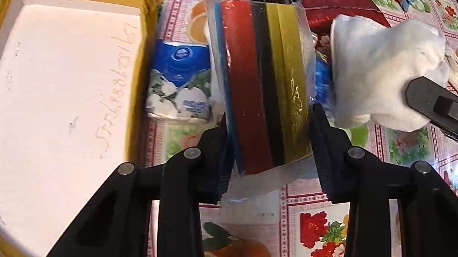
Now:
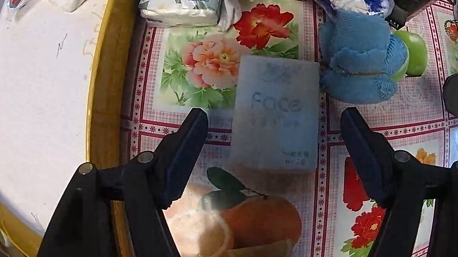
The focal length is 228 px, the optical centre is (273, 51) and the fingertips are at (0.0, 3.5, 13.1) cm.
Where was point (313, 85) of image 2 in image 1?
[277, 169]
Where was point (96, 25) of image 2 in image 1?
[106, 115]
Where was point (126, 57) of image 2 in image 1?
[136, 145]
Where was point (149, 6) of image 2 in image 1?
[155, 111]
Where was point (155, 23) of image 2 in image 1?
[158, 120]
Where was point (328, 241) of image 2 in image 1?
out of view
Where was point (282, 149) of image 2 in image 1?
[256, 211]
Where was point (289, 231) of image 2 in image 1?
out of view
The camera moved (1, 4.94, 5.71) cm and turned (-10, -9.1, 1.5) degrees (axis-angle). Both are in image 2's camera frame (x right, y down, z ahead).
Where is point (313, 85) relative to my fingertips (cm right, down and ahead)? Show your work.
In image 1: (277, 169)
Lens distortion: too large to triangulate
Depth by eye ≈ 13.0 cm
Right of the camera = (x - centre x) × depth / focal length = (313 - 273) × 13.0 / 228 = 2.3 cm
Down from the camera = (y - centre y) × depth / focal length = (85 - 51) × 13.0 / 228 = 1.9 cm
From the fingertips = (right, down, depth) - fingertips = (2.3, 1.9, 13.0) - (0.0, 3.5, 13.1) = (2.3, -1.6, -0.1) cm
Is that point where the fingertips would close? maybe
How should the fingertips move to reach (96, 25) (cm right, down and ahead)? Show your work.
In image 1: (106, 115)
Lens distortion: significant, but it mostly cancels in the depth
Corrected for the turn = (106, 115) rotated by (10, 9.1, -1.5) degrees = (161, 73)
Parallax in x = 161 - 96 = 65 px
Pixels from centre = 161 - 273 = -112 px
Depth = (focal length × move right - pixels from centre × move ahead) / parallax = (228 × 1 - (-112) × 5.71) / 65 = (228 - (-639.52)) / 65 = 867.52 / 65 = 13.3 cm
Right of the camera ≈ -13.3 cm
Down from the camera ≈ -1.9 cm
From the fingertips = (right, down, depth) - fingertips = (-13.3, -1.9, 13.3) - (0.0, 3.5, 13.1) = (-13.3, -5.4, 0.2) cm
Is that point where the fingertips would close? no
